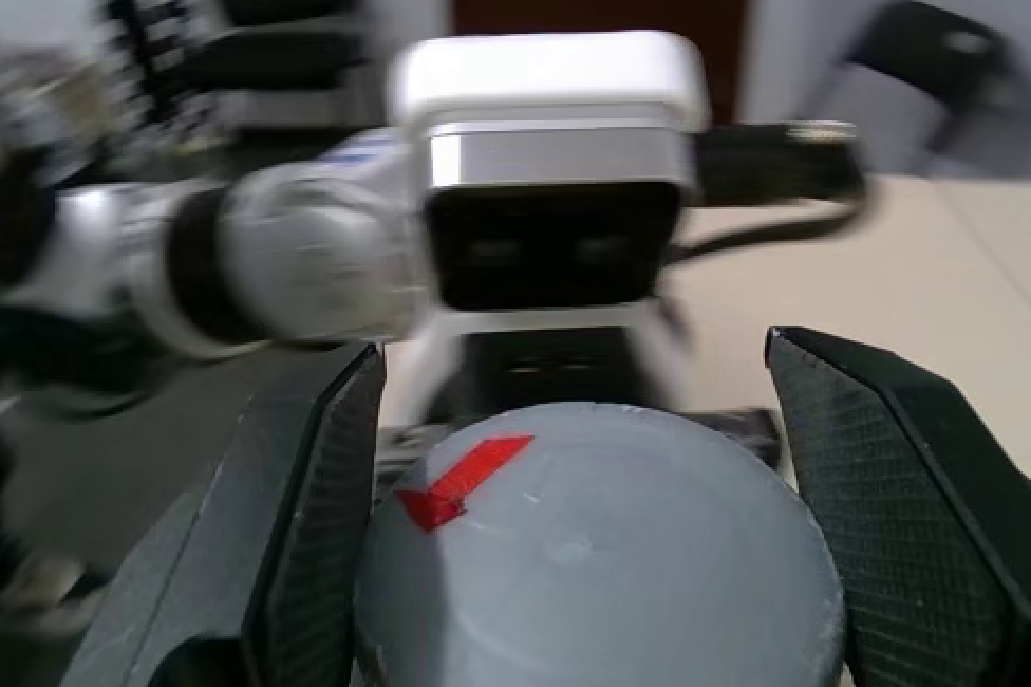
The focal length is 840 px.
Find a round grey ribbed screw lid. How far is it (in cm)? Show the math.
Pixel: (601, 597)
Edge pixels: (355, 600), (841, 600)
Size in the image = 841 - 355 = 486 px
Physical size: about 4.5 cm
Distance = focal length * physical size / size in the image = 840 * 4.5 / 486 = 7.8 cm
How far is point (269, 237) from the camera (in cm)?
26.5
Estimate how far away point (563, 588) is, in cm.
7.5
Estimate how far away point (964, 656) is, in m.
0.06
